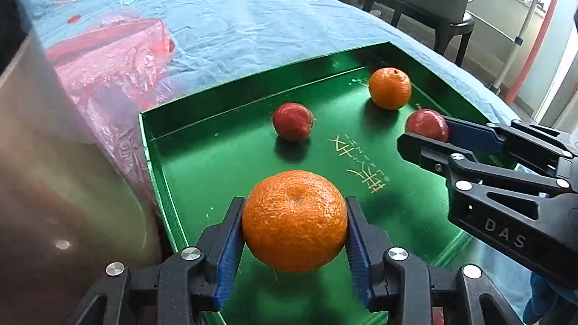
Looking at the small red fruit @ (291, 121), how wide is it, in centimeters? 3.3 cm
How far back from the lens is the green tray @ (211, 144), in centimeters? 21.9 cm
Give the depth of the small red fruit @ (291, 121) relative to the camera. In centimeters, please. 20.7 cm
